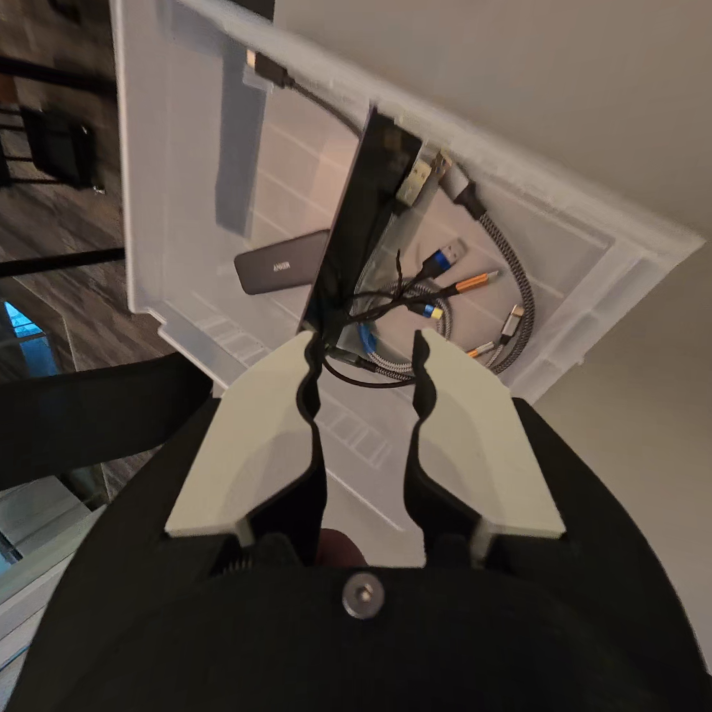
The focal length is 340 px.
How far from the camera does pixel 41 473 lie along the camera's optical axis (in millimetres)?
879

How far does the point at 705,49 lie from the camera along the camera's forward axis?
14.8 cm

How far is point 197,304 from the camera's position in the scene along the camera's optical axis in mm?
311

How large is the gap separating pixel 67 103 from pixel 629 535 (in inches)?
94.78

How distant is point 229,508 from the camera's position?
0.213 ft

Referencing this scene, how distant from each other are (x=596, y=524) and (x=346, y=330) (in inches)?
10.22

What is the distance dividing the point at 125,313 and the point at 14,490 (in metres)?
3.515

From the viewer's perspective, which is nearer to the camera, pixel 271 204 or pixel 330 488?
pixel 271 204

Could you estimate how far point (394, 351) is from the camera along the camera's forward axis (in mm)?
291

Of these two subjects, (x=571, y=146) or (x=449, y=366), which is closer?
(x=449, y=366)

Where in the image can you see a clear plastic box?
(573, 238)

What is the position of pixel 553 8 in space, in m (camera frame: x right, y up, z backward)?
(0.099, 0.173, -0.168)

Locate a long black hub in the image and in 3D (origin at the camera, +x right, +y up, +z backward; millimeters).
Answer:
[356,220], at (0, 82, -206)

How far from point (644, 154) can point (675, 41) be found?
4.4 centimetres

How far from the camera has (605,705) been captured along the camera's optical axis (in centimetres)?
3.8

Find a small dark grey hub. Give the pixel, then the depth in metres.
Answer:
[280, 266], 0.305 metres

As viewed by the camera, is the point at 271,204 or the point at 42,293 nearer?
the point at 271,204

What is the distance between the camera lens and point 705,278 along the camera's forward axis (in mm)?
175

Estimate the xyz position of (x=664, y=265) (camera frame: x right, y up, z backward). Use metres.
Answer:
(0.135, 0.040, -0.144)

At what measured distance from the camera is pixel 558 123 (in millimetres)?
183
